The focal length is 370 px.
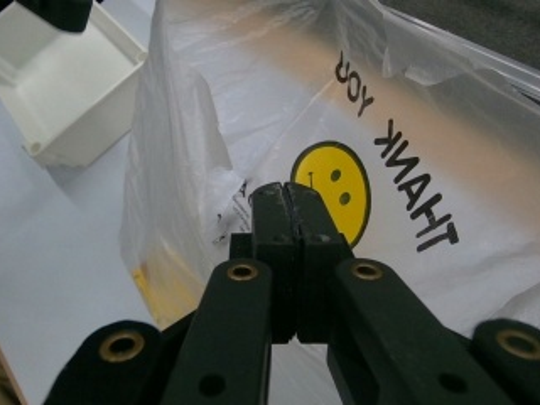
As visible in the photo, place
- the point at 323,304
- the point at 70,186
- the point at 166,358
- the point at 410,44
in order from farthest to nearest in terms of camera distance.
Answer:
the point at 70,186
the point at 410,44
the point at 323,304
the point at 166,358

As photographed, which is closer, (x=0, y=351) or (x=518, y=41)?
(x=0, y=351)

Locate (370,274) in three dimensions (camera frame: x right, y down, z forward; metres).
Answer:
(0.020, 0.015, 0.075)

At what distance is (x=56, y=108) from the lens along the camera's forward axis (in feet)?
1.895

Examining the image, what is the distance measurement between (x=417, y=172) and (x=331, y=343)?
218 mm

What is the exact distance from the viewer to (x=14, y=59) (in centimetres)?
61.8

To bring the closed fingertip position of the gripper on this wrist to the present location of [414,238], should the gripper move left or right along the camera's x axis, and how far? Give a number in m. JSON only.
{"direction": "right", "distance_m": 0.095}

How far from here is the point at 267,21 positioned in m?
0.356

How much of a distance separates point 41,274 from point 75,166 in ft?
0.500

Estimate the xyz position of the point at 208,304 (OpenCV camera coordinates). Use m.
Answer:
(-0.011, 0.018, 0.064)

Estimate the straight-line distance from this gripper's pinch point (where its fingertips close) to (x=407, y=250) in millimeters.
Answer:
176

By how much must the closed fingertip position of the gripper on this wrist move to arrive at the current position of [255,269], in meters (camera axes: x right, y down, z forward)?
(-0.009, 0.007, -0.038)

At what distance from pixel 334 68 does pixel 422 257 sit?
0.647ft

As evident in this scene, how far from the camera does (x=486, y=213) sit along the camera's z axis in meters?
0.223

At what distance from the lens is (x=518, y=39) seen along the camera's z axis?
119.6cm

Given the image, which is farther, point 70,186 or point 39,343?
point 70,186

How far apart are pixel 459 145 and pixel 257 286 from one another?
0.220 meters

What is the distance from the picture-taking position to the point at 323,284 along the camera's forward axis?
81 mm

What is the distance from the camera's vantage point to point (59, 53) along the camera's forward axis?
62.9cm

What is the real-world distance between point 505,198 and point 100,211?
1.482ft

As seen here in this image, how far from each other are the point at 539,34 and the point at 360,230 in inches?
51.45

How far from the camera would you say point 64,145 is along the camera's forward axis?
1.521 ft

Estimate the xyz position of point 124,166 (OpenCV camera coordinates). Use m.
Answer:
(-0.202, -0.050, 0.502)

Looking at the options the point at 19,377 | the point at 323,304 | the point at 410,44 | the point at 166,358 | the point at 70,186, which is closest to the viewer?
the point at 166,358

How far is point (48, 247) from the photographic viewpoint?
1.588 ft

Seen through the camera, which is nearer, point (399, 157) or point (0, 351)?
point (399, 157)

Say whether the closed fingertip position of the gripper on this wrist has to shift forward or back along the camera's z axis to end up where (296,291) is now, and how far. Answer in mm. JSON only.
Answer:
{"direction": "back", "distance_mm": 29}
